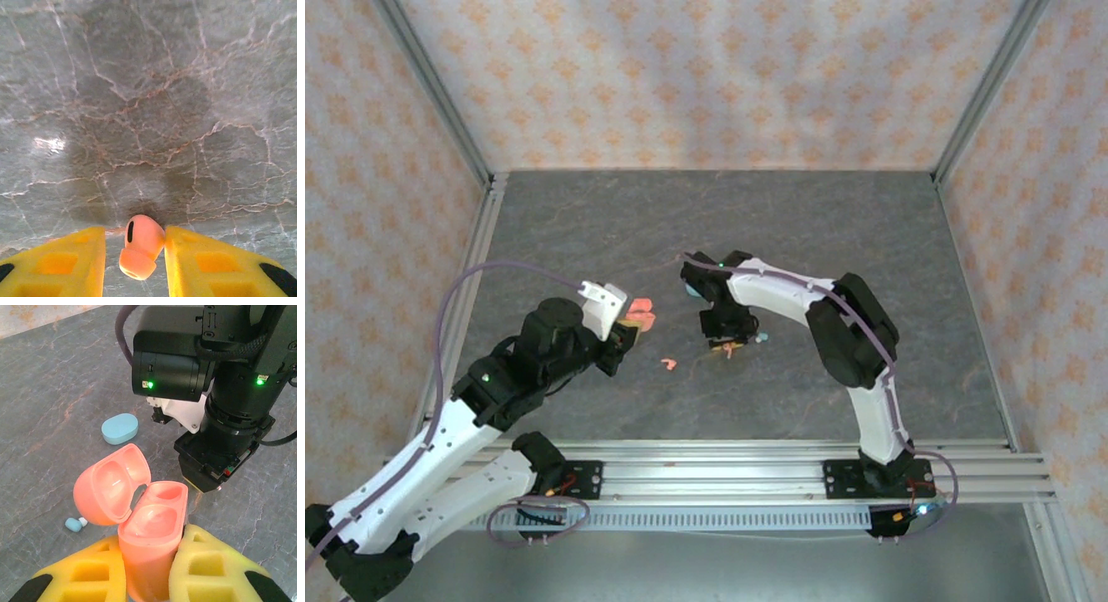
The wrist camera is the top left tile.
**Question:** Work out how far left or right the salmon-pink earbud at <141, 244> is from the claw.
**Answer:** Right: 2 millimetres

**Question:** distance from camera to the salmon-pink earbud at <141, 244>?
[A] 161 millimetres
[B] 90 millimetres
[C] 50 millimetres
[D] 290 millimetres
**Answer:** [B]

